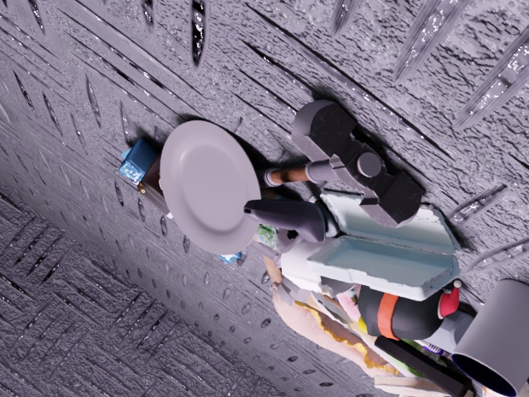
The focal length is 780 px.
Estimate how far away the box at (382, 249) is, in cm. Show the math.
Edge pixels: (321, 248), (458, 275)
Real size across the view ≈ 15.4 cm
Size in pixels = √((458 − 321)² + (275 − 248)²) = 140 px
Distance from the camera = focal length × real size ÷ size in pixels = 780 × 15.4 ÷ 140 = 85.8 cm
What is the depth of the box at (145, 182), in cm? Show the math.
Edge pixels: (131, 145), (229, 265)
Real size across the view ≈ 25.1 cm
Size in pixels = √((229 − 131)² + (265 − 145)²) = 155 px
Distance from the camera = focal length × real size ÷ size in pixels = 780 × 25.1 ÷ 155 = 126.3 cm
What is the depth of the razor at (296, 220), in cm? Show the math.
Edge pixels: (247, 202), (337, 234)
Real size across the view ≈ 11.4 cm
Size in pixels = √((337 − 247)² + (234 − 202)²) = 96 px
Distance from the camera = focal length × real size ÷ size in pixels = 780 × 11.4 ÷ 96 = 92.6 cm
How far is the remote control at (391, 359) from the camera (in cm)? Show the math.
Edge pixels: (363, 334), (415, 377)
Real size across the view ≈ 11.3 cm
Size in pixels = √((415 − 363)² + (377 − 334)²) = 67 px
Distance from the camera = focal length × real size ÷ size in pixels = 780 × 11.3 ÷ 67 = 131.6 cm
